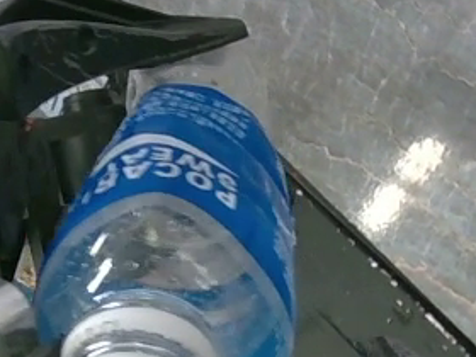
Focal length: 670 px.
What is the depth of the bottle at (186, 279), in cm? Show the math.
Actual size ≈ 5.3 cm
Edge pixels: (37, 283), (292, 277)
Apparent size = √((292 − 37)² + (283 − 277)²) = 255 px
Depth = focal length × actual size ÷ apparent size = 670 × 5.3 ÷ 255 = 13.9 cm
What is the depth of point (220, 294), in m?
0.133
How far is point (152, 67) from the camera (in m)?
0.215
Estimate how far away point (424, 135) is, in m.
0.426
